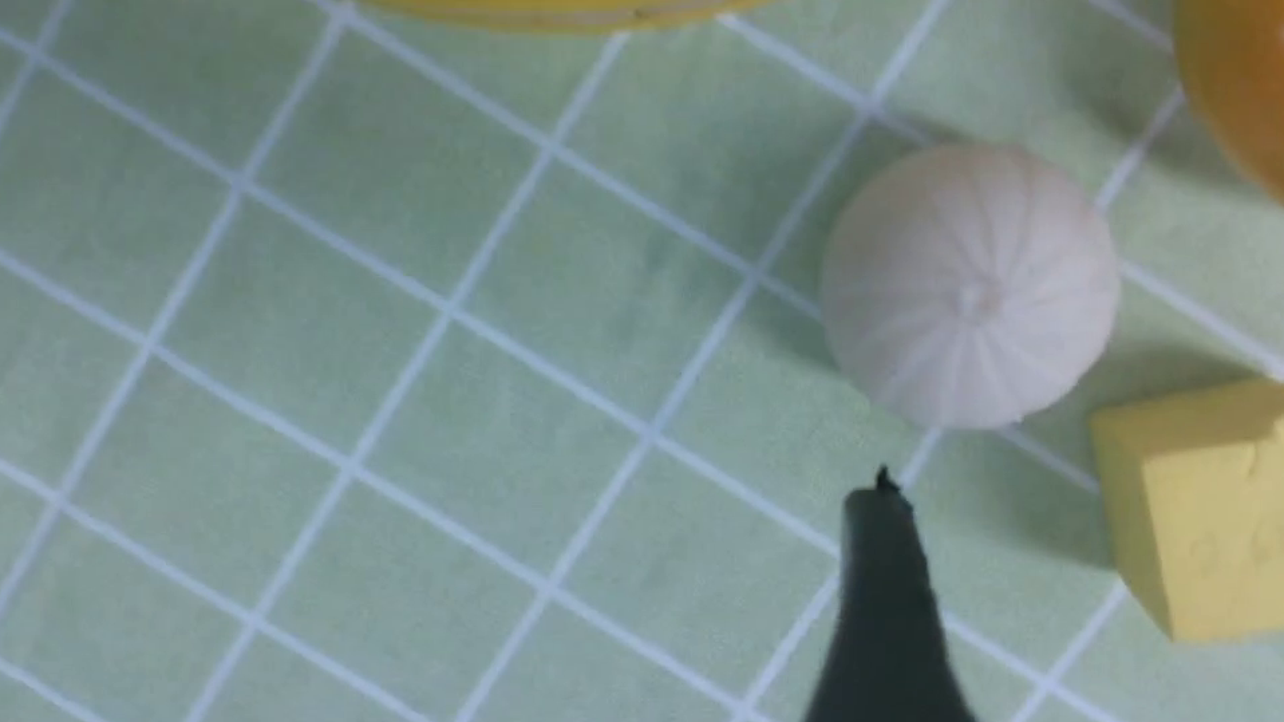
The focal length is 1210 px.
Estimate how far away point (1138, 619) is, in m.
0.24
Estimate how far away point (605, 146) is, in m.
0.24
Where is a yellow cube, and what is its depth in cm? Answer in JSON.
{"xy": [1233, 505], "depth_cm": 20.5}
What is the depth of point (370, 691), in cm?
25.5
